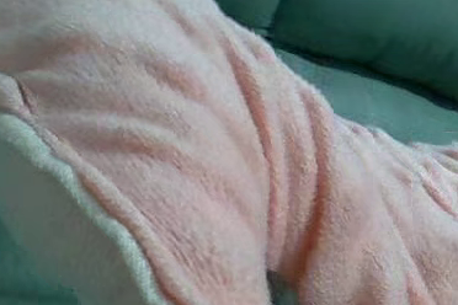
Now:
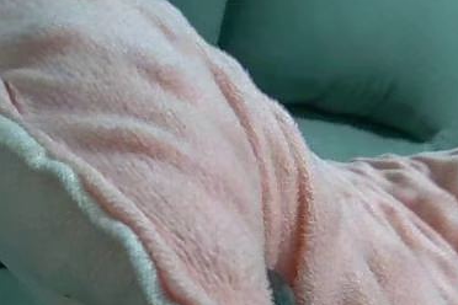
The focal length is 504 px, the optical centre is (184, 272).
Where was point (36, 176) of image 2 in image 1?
moved
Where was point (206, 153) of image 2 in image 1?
moved
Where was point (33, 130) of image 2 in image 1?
moved
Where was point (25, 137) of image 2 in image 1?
moved
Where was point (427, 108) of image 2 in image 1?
out of view
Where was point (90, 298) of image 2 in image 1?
on the gripper
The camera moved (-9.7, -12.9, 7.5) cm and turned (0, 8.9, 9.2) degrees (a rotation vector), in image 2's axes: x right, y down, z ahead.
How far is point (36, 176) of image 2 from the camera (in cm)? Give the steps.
In image 1: it moved, so can't triangulate
Depth: about 7.7 cm
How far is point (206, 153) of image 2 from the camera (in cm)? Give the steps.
In image 1: it moved, so can't triangulate
Depth: about 8.8 cm
